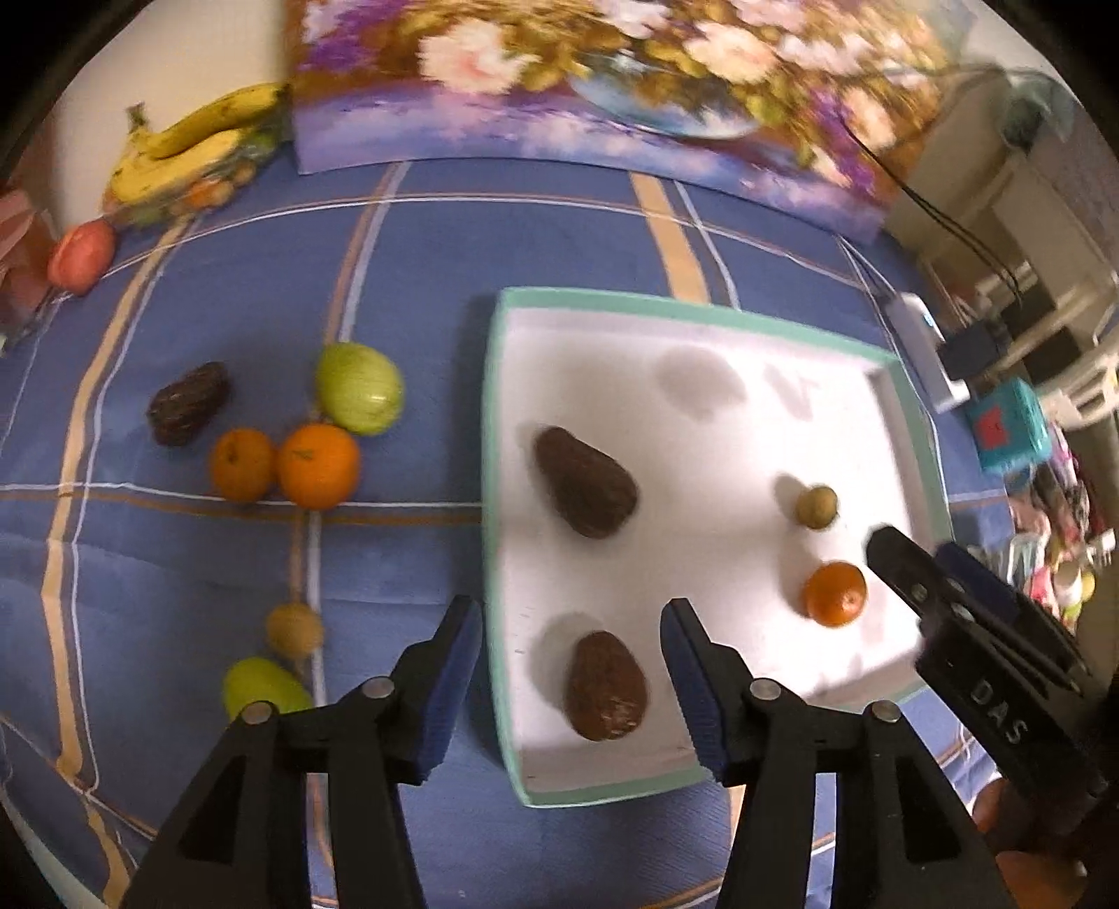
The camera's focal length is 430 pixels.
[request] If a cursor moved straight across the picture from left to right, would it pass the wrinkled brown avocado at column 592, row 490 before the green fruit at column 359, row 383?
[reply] no
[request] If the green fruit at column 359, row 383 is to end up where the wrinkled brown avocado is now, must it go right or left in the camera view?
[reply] right
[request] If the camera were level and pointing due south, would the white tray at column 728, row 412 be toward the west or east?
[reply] west
